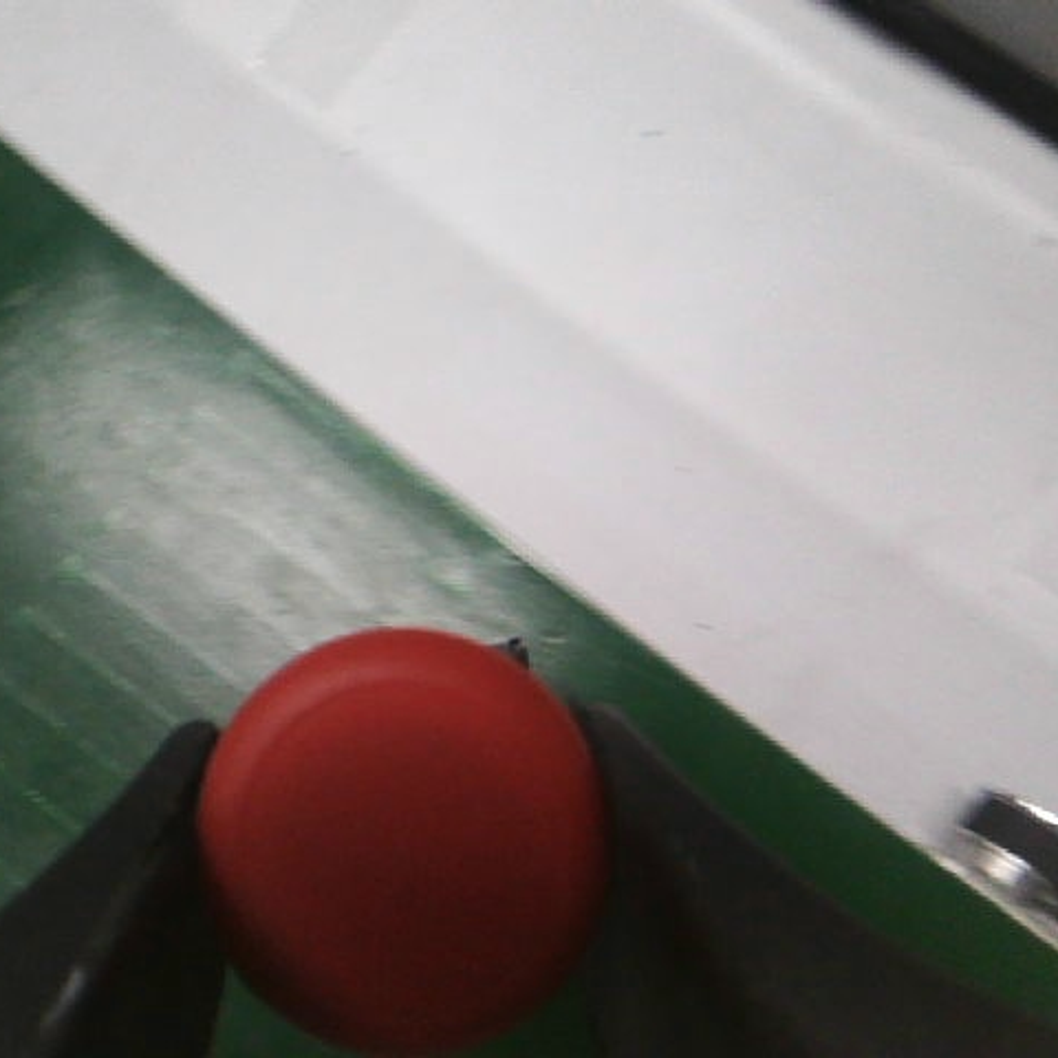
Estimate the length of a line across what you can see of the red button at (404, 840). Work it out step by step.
Real size ~ 3.2 cm
Edge pixels: (212, 889), (599, 792)
Size in pixels = sqrt((599 - 212)**2 + (889 - 792)**2) = 399 px
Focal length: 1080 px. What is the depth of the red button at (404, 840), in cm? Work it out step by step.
Distance = focal length * real size / size in pixels = 1080 * 3.2 / 399 = 8.7 cm
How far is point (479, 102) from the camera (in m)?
0.34
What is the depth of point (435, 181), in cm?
33.3
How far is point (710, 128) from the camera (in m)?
0.33
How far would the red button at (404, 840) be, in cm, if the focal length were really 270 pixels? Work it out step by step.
Distance = focal length * real size / size in pixels = 270 * 3.2 / 399 = 2.2 cm
